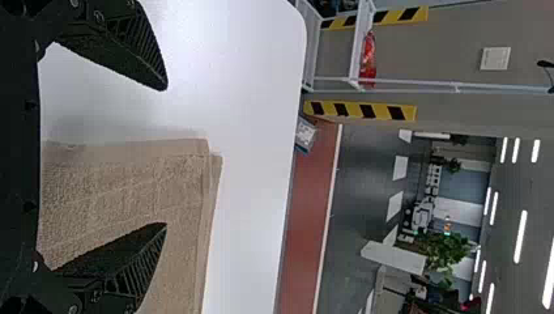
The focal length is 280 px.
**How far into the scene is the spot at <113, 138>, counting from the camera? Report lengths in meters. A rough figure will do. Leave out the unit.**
0.23

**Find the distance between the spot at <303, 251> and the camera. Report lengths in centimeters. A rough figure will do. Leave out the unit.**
274

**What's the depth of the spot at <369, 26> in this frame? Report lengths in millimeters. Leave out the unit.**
1764

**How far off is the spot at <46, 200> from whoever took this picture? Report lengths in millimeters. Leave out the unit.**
178

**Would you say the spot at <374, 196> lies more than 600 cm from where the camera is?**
no

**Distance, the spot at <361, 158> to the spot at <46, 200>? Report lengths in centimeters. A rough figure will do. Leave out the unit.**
400

